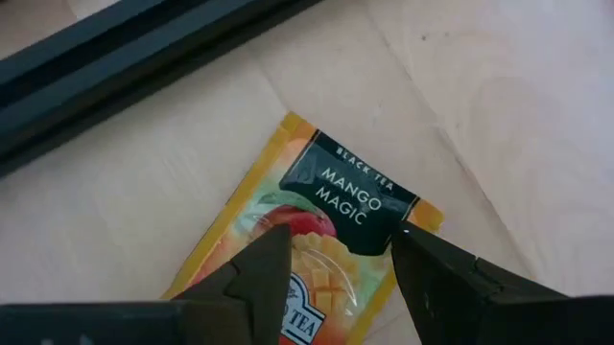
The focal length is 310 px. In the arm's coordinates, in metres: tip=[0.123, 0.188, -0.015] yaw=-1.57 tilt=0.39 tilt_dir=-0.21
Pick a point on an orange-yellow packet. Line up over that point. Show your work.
Orange-yellow packet: at (310, 188)
Where the gripper would land: (338, 229)
Gap right in the image ≈ -0.010 m
Gap up in the image ≈ 0.015 m
Image right, in the arm's axes = (cos(yaw), sin(yaw)) = (cos(-1.57), sin(-1.57)) = (0.001, -1.000)
Image up, in the arm's axes = (-sin(yaw), cos(yaw)) = (1.000, 0.001)
Move = gap right · image right + gap up · image up = -0.010 · (0.001, -1.000) + 0.015 · (1.000, 0.001) = (0.015, 0.010) m
Goal = tip + move = (0.123, 0.188) + (0.015, 0.010) = (0.138, 0.198) m
Distance to move = √(0.015² + 0.010²) = 0.018 m
Lined up before moving (within 0.02 m)? 0.018 < 0.02, so yes
